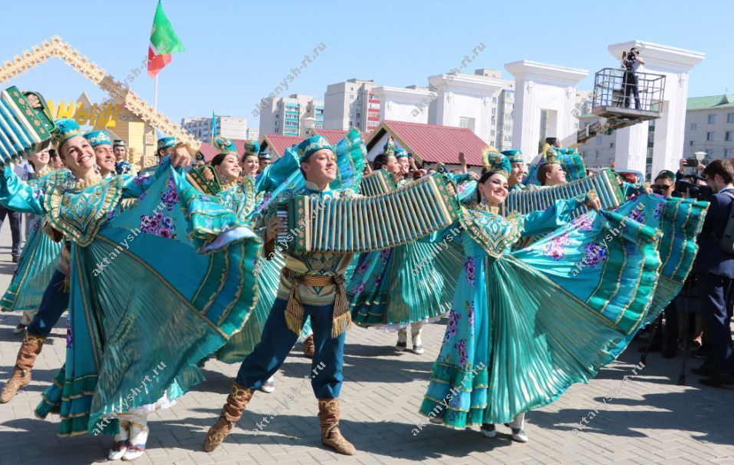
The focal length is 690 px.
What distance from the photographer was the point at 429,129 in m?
20.7

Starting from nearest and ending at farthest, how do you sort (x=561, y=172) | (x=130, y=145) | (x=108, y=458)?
1. (x=108, y=458)
2. (x=561, y=172)
3. (x=130, y=145)

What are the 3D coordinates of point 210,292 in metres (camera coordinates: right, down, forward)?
(-0.82, 0.32, 3.61)

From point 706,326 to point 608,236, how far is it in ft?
6.99

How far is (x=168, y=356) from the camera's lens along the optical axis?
3.64 meters

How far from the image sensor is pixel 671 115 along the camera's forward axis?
61.3ft

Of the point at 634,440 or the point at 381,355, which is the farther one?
the point at 381,355

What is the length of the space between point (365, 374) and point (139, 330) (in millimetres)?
2582

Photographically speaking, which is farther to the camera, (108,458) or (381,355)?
(381,355)

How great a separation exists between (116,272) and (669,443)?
3632 mm

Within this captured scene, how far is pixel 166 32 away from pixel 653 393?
15064 mm

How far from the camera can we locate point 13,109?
3.07 m

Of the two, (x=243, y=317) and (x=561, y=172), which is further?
(x=561, y=172)

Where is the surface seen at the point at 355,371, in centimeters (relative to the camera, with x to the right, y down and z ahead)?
(-10, 120, 596)

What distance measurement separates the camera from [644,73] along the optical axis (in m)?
18.2

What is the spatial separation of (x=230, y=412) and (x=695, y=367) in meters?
4.70

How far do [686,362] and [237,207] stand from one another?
465cm

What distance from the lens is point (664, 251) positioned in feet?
17.3

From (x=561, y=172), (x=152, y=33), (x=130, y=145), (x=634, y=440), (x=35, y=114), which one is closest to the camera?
(x=35, y=114)

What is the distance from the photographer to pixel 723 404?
5.42 metres

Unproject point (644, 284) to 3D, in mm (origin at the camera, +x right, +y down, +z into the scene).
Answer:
(1831, 346, 4545)

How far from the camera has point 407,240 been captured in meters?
3.61

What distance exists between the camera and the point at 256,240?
3.46 m
